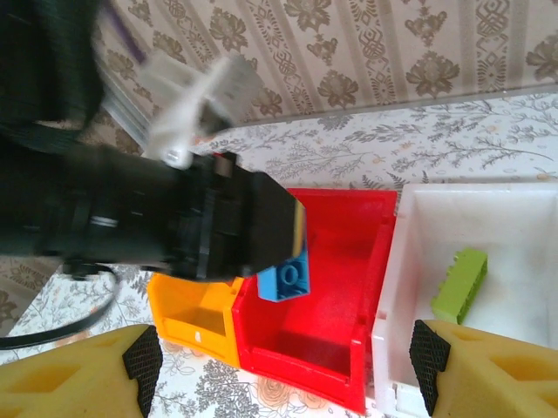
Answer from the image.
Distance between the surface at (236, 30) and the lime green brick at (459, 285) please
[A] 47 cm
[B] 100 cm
A
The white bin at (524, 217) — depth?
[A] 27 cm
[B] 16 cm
A
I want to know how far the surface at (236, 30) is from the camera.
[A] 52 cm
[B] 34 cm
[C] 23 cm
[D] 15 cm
A
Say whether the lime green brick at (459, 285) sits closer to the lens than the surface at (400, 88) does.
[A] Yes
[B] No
A
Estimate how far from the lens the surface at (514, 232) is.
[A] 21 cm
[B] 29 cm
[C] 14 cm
B
